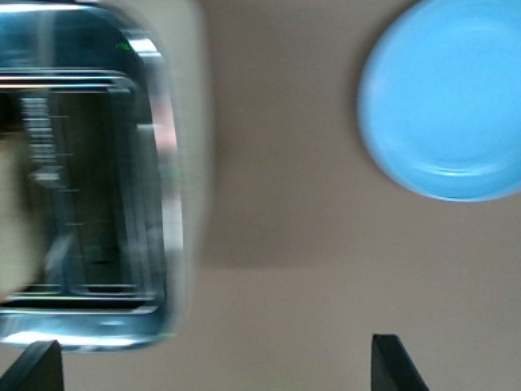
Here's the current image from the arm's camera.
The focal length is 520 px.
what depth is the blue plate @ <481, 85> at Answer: 18.3 inches, roughly.
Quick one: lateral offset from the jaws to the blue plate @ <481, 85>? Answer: 8.4 inches right, more or less.
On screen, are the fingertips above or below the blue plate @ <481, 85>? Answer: In the image, the fingertips are below the blue plate @ <481, 85>.
